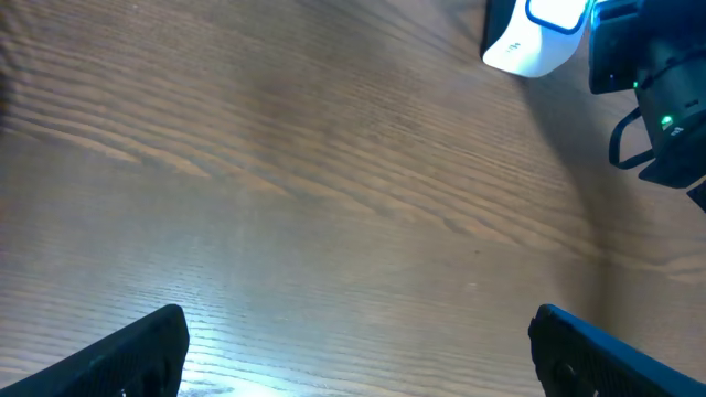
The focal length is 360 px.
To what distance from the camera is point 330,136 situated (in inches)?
14.29

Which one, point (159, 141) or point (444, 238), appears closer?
point (159, 141)

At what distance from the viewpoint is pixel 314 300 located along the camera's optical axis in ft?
1.15

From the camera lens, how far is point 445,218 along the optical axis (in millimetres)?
394

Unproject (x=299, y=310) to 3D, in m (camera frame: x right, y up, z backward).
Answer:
(-0.055, -0.107, -0.346)

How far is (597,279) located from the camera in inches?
17.72

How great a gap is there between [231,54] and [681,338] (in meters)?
0.67

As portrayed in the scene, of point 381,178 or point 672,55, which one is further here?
point 381,178

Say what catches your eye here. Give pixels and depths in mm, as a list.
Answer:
- scanner [535,39]: 370 mm

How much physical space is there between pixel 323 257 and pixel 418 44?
0.25 metres

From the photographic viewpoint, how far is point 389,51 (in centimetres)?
38.6

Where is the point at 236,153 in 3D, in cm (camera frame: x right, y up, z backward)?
(-11.3, 4.3, -33.7)

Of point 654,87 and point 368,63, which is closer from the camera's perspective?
point 654,87

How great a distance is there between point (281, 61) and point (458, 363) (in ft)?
1.21

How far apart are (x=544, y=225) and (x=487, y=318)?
5.23 inches

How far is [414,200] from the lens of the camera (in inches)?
15.17

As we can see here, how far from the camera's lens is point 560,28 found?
36.8cm

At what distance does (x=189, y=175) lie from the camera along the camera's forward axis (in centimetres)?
32.5
